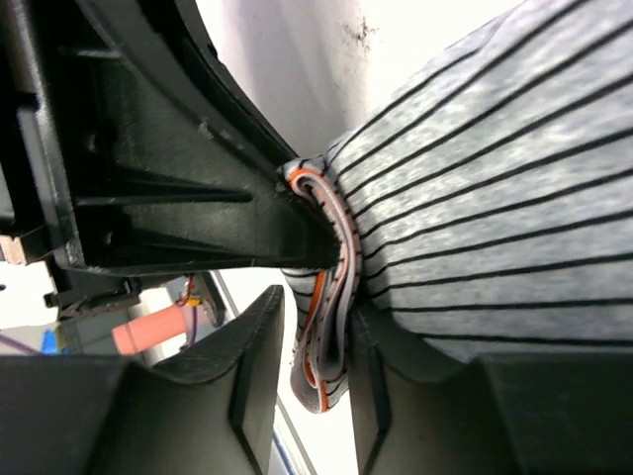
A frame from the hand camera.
Operator: Measure the straight-line distance from the underwear @ <494, 177> to point <199, 436>. [centimeters]
Robot: 7.7
Operator: Given 3.5 centimeters, is the underwear @ <494, 177> nearer the camera than that? (yes/no)
Robot: no
Operator: Can you measure point <370, 203> to point <409, 198>? [centimeters]
Robot: 1.3
